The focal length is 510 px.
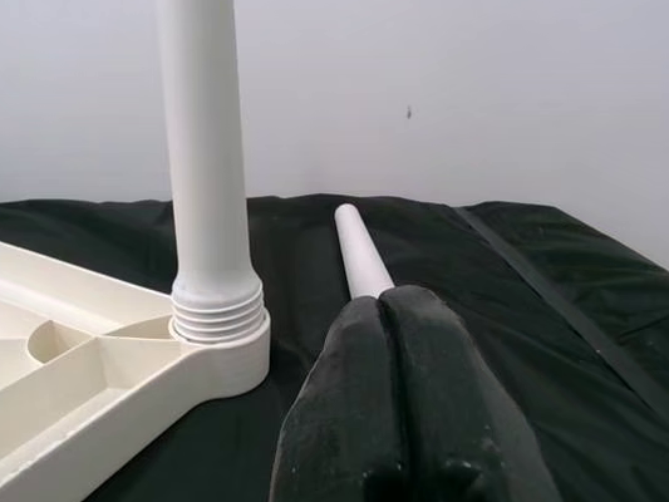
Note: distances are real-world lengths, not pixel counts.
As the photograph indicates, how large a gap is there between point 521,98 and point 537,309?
0.891 feet

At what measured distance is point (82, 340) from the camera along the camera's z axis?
0.266 m

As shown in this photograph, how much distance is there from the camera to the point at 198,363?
242mm

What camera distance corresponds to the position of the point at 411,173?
0.552m

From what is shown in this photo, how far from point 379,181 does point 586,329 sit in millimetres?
276

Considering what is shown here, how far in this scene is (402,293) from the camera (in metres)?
0.090

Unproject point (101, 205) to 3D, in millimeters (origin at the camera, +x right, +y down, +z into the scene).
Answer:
(-239, -47, 521)

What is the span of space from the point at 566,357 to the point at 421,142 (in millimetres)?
302

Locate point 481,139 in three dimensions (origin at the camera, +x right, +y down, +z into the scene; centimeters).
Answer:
(15.8, -12.0, 54.8)

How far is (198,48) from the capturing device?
21.6 cm

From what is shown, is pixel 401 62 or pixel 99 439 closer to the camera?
pixel 99 439

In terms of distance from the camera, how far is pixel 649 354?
315mm

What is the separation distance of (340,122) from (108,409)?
0.397 m

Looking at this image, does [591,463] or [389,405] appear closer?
[389,405]

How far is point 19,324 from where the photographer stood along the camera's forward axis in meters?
0.294

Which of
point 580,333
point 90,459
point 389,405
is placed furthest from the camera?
point 580,333

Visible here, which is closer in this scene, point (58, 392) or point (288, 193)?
point (58, 392)

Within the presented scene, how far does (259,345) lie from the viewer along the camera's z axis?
26.4 centimetres

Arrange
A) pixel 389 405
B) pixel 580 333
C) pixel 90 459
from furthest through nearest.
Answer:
pixel 580 333 → pixel 90 459 → pixel 389 405

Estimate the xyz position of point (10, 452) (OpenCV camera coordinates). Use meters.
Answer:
(-0.136, 0.085, 0.212)

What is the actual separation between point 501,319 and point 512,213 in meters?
0.236

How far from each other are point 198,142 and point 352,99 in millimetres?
327

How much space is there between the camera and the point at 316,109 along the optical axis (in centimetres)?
52.7
